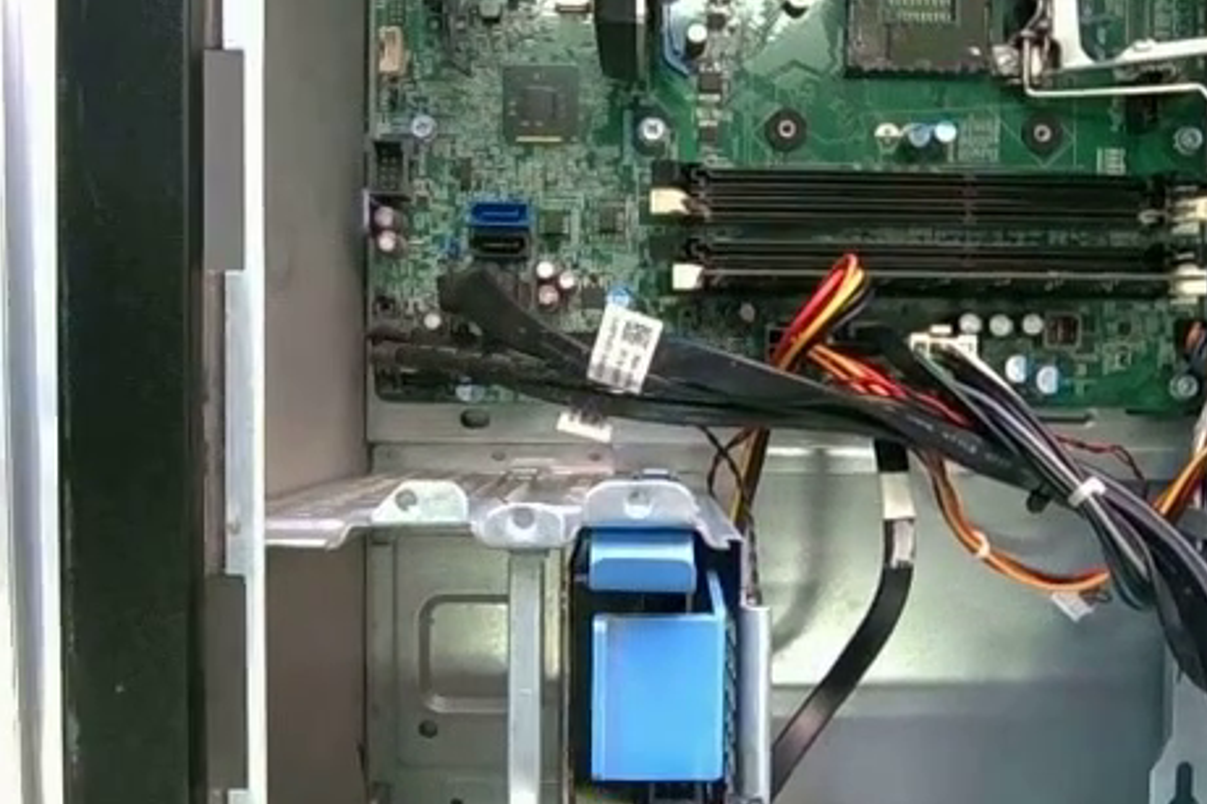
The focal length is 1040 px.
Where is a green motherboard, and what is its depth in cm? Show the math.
Position in the image: (854, 24)
Edges: (372, 81), (1194, 101)
Span in the image = √((1194 − 372)² + (101 − 81)²) = 822 px
Real span ≈ 23.8 cm
Depth = focal length × real span ÷ span in the image = 1040 × 23.8 ÷ 822 = 30.1 cm
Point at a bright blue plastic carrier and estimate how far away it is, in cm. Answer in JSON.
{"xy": [658, 676], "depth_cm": 16.3}
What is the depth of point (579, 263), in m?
0.300
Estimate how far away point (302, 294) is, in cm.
24.4
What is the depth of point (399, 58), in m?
0.294
